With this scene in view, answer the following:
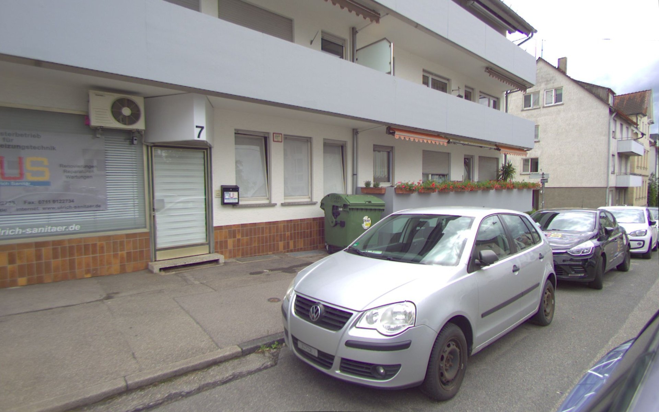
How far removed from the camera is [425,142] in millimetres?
11978

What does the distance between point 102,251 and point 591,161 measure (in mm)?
31443

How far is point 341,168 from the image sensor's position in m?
9.69

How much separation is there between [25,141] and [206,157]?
9.05 ft

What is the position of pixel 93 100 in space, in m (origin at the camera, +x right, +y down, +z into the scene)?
(-3.61, -1.52, 5.31)

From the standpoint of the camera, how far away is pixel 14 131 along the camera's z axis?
508 centimetres

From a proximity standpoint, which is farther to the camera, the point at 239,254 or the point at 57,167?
the point at 239,254

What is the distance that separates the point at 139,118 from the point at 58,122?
117 centimetres

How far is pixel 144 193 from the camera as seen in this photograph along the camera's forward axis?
6192mm

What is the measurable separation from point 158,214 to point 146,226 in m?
0.33

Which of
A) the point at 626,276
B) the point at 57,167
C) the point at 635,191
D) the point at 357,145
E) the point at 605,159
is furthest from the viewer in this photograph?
the point at 635,191

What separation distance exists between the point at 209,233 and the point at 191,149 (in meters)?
1.68

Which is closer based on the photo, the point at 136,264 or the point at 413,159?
the point at 136,264

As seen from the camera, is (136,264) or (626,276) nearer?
(136,264)

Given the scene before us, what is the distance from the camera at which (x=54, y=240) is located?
5363 millimetres

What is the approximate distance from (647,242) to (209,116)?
11962 millimetres

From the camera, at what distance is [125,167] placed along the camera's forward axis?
6062 mm

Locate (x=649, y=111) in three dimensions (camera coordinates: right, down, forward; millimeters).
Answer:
(32640, -8719, 34226)

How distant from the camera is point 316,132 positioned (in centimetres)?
881

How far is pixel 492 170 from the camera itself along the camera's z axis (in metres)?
15.7

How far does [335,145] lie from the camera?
9.63 metres

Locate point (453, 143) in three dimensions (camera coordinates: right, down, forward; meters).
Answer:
(4.99, -2.18, 13.21)

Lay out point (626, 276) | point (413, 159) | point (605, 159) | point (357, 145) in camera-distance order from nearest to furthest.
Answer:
point (626, 276)
point (357, 145)
point (413, 159)
point (605, 159)
